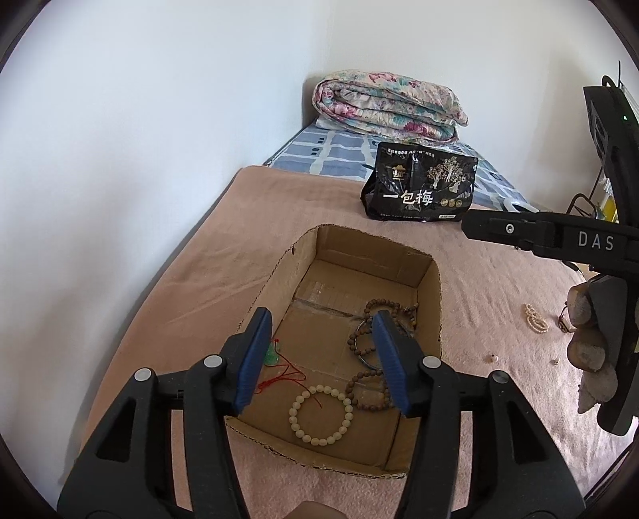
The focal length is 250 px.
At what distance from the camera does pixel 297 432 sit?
174 millimetres

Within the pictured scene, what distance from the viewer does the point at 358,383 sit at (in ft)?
0.72

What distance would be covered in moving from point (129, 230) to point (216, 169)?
0.792ft

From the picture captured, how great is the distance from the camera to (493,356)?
9.44 inches

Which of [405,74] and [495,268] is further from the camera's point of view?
[405,74]

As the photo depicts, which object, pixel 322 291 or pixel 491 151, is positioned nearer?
pixel 322 291

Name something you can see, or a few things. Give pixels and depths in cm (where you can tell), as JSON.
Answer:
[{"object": "cream bead bracelet", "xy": [322, 415]}, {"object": "pink blanket", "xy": [499, 280], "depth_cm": 35.4}, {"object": "open cardboard box", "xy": [429, 304], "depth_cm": 25.8}]

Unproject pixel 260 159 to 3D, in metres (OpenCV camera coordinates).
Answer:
(-0.172, -0.267, 0.667)

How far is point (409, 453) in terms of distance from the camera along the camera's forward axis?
0.449 feet

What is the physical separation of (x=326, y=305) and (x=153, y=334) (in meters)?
0.22

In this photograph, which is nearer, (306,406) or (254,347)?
(254,347)

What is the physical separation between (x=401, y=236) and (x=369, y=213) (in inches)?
3.21

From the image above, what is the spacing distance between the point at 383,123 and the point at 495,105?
3.221 ft

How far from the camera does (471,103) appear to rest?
3.839 ft

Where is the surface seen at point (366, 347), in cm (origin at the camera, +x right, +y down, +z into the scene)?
(5.0, 10.4, 25.2)

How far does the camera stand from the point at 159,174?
29.0 cm

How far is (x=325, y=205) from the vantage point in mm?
480

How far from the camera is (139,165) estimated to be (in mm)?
246
